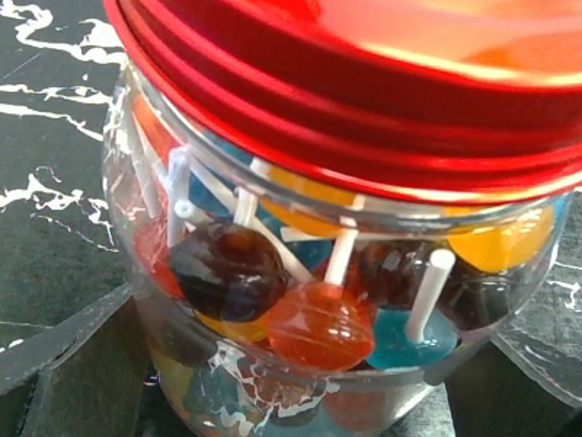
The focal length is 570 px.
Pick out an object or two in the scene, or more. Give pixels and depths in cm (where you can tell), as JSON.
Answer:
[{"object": "clear jar", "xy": [323, 354]}, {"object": "red lid", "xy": [425, 5], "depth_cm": 5.4}]

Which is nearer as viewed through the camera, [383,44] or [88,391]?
[383,44]

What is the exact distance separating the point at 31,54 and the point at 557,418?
21.4cm

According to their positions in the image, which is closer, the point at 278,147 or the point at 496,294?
the point at 278,147

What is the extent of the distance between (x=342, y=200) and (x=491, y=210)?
18 millimetres

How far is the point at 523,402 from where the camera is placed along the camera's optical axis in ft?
0.308

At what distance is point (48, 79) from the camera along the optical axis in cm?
21.2

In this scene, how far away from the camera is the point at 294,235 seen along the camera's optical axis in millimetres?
75

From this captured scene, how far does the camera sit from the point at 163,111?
0.236ft

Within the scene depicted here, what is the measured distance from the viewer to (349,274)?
0.077 m

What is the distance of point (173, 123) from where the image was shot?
7.1 centimetres

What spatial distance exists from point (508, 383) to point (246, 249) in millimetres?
57

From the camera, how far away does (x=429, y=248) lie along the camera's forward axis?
0.074 m

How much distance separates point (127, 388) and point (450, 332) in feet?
0.244

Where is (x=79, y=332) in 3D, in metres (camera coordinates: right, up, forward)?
(-0.040, -0.022, 0.108)

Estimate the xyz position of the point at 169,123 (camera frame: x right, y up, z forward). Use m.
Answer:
(-0.015, 0.012, 0.072)

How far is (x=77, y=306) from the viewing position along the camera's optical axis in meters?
0.167

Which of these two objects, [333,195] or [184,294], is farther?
[184,294]
